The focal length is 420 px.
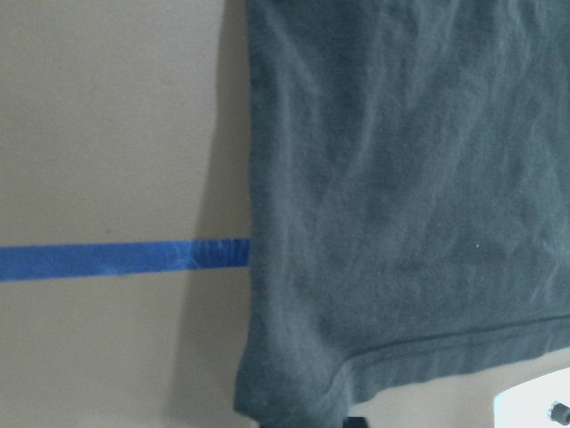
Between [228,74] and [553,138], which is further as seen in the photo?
[553,138]

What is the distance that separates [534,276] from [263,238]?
146 millimetres

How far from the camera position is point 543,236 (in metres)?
0.202

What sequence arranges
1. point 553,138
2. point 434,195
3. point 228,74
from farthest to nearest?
point 553,138 → point 434,195 → point 228,74

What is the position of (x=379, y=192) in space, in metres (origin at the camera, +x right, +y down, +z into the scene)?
(0.035, -0.008, 0.154)

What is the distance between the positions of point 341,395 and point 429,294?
5.5 centimetres

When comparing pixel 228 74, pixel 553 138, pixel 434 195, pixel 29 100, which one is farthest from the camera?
pixel 553 138

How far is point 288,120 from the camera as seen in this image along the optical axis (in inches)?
5.17

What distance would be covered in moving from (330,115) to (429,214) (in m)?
0.062

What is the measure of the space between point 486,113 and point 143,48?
136 millimetres

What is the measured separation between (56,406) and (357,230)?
113mm

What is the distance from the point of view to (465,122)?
16.9 cm

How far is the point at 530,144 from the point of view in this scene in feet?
0.622

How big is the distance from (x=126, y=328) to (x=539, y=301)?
190 millimetres

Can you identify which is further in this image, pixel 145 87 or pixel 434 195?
pixel 434 195

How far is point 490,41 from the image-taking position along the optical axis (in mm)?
168

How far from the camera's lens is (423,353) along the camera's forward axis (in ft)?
0.611

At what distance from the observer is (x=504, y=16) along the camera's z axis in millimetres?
168

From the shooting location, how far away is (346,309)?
156 mm

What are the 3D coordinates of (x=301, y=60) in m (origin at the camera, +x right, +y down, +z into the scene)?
(0.005, -0.048, 0.131)

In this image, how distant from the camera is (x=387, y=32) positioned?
14.3 centimetres

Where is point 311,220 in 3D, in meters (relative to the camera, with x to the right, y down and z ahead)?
(0.009, 0.002, 0.143)
